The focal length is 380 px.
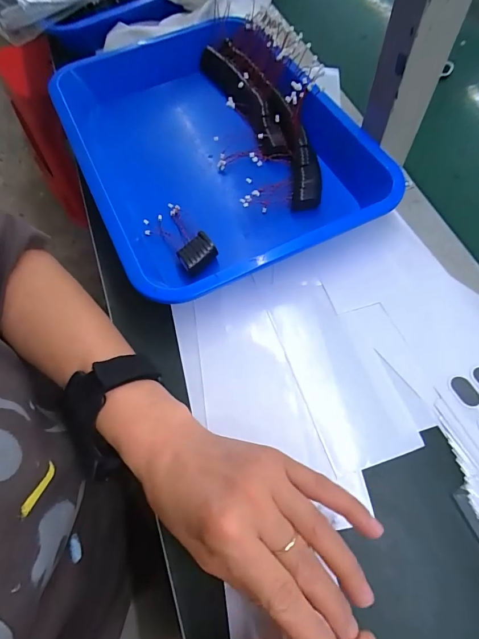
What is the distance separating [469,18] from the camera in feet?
1.902

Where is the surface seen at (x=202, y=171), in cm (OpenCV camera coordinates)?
(-4.1, -16.6, 42.1)

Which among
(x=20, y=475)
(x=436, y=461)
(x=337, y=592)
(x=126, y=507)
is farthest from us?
(x=126, y=507)

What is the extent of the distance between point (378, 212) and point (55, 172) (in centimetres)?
113.8

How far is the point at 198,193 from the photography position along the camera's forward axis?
408mm

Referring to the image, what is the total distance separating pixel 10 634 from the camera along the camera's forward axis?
8.69 inches

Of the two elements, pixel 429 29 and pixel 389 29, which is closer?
pixel 429 29

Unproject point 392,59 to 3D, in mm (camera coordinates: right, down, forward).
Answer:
(131, -222, 321)

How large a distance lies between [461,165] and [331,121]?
0.508ft

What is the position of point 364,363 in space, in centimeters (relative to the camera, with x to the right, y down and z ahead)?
(10.5, 3.7, 31.6)

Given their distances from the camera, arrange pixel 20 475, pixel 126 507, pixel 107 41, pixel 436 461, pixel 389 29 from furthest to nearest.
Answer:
pixel 107 41
pixel 126 507
pixel 389 29
pixel 436 461
pixel 20 475

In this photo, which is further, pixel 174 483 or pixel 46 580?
pixel 46 580

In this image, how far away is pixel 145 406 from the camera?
0.854ft

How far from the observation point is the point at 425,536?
0.262 metres

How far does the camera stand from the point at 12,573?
225mm

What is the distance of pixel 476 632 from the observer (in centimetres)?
23.4

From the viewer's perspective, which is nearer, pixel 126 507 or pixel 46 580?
pixel 46 580

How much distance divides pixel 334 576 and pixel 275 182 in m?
0.334

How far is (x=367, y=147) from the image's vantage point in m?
0.366

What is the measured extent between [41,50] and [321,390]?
3.274ft

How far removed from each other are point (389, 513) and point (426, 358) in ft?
0.412

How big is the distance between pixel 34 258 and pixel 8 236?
0.025 m

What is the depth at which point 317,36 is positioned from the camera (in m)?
0.689
